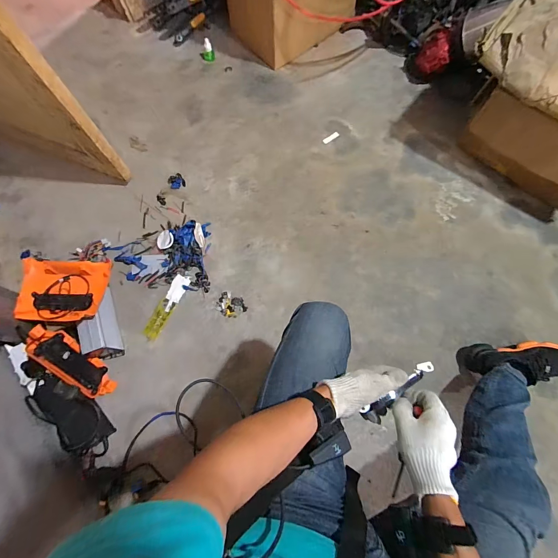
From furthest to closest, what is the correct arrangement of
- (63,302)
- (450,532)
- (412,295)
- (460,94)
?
(460,94) → (412,295) → (63,302) → (450,532)

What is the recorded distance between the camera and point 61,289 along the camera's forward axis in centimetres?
86.5

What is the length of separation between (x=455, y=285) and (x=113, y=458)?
1168mm

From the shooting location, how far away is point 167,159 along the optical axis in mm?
1168

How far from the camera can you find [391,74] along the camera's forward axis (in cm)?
125.1

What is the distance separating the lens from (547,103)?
810mm

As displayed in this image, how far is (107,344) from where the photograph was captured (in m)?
0.878

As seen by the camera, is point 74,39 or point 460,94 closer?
point 460,94

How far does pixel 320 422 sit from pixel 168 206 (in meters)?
0.935

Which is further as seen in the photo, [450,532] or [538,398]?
[538,398]

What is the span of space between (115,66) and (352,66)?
3.286 feet

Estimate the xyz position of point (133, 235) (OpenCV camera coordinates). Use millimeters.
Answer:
(-515, -155, 1090)

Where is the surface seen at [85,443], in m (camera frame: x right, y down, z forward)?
(-0.532, 0.453, 0.847)

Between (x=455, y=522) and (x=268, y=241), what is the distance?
2.772ft

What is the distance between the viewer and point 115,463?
0.882 meters

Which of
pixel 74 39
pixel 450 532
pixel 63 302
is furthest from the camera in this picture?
pixel 74 39

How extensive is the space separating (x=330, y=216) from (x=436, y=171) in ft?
1.518

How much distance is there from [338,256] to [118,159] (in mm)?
812

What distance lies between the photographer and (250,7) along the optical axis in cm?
112.7

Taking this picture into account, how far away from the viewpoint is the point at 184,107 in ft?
4.042

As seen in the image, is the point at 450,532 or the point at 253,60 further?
the point at 253,60

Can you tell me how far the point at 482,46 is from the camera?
2.646 ft

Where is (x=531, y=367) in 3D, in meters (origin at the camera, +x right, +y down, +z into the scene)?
(0.676, 0.238, 0.826)
